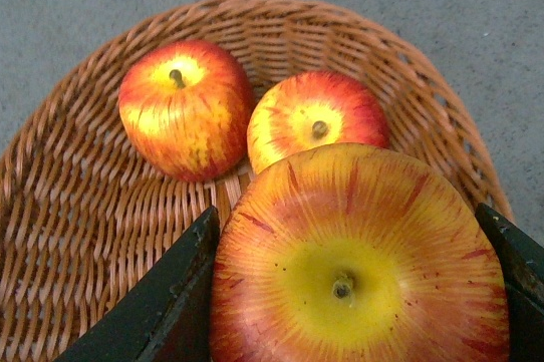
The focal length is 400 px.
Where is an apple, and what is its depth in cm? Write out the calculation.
Pixel: (355, 257)
Edge pixels: (217, 252), (494, 252)
Apparent span = 494 − 217 = 277 px
True span ≈ 5.6 cm
Distance from the camera = focal length × true span / apparent span = 400 × 5.6 / 277 = 8.1 cm
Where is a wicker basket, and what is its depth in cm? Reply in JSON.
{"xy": [80, 216], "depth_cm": 22.2}
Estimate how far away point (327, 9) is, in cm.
23.5
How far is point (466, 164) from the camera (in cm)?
17.7
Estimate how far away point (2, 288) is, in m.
0.182
